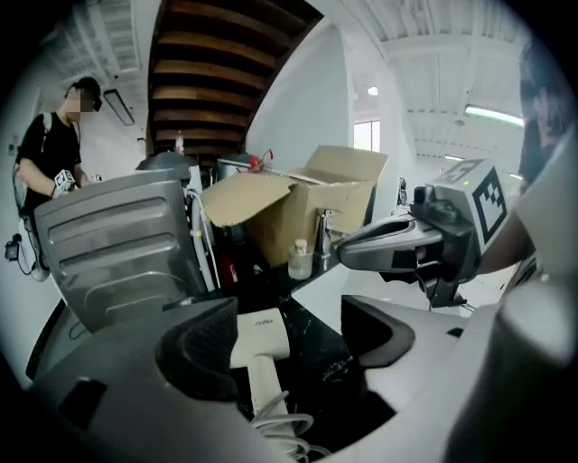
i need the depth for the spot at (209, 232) 110.8 centimeters from the camera.
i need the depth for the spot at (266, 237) The spot at (266, 237) sits about 61.8 centimeters away.
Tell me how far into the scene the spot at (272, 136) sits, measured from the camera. 147.3 centimeters from the camera.
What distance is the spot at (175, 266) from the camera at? About 32.6 centimeters.
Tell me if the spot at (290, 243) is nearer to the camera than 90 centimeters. yes
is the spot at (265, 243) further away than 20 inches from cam yes
